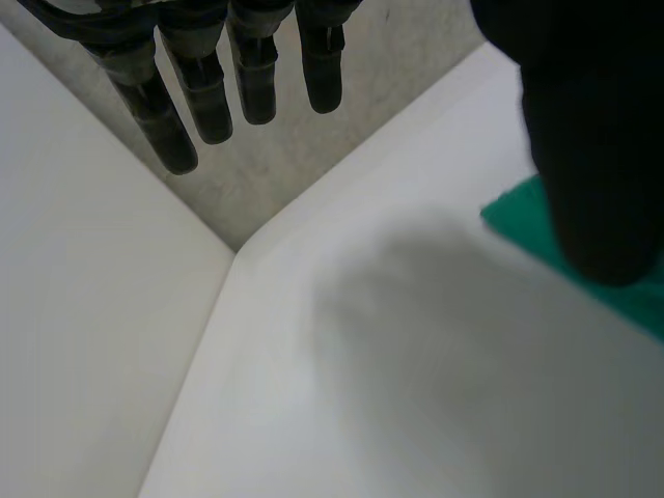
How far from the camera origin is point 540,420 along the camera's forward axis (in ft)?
0.379

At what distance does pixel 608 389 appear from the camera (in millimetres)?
110

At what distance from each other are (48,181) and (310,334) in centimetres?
28.8

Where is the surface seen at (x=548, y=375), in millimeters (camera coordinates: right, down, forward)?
(66, 38, 124)

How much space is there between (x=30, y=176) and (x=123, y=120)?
208 millimetres

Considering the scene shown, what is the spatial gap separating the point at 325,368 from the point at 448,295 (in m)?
0.075

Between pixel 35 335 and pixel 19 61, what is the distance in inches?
14.22

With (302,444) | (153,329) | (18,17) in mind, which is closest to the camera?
(302,444)

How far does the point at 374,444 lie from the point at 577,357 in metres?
0.076

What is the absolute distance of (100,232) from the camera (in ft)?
1.218

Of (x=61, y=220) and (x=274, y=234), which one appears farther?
(x=274, y=234)

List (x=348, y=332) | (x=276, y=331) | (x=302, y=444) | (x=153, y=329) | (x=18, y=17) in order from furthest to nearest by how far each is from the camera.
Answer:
(x=18, y=17) > (x=153, y=329) > (x=276, y=331) > (x=348, y=332) > (x=302, y=444)

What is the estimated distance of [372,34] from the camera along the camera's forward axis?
1.629 ft

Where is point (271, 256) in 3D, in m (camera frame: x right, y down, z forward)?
(-0.067, 0.005, 0.442)

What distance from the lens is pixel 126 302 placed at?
340mm

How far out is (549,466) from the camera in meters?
0.105

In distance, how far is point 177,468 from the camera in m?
0.231

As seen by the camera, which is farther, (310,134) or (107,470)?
(310,134)

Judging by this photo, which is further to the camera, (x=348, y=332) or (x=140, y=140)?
(x=140, y=140)

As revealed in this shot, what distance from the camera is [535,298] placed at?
0.493 ft

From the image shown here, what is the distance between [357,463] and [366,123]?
463 mm

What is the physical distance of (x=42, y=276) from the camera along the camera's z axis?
0.289 metres

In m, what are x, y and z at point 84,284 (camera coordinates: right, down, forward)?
(-0.194, 0.025, 0.316)
